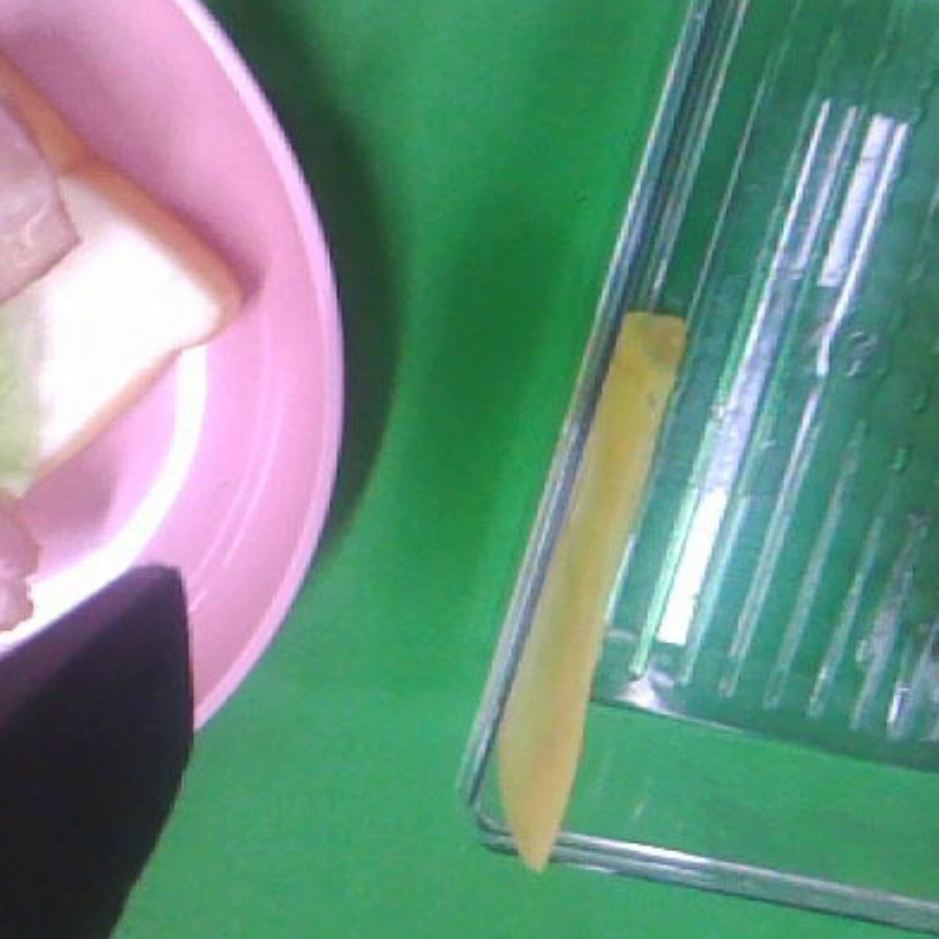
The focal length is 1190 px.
| the plate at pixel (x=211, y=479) left-right relation to gripper | Left |
| remaining stroke from the fingertips to the plate | 104 mm |
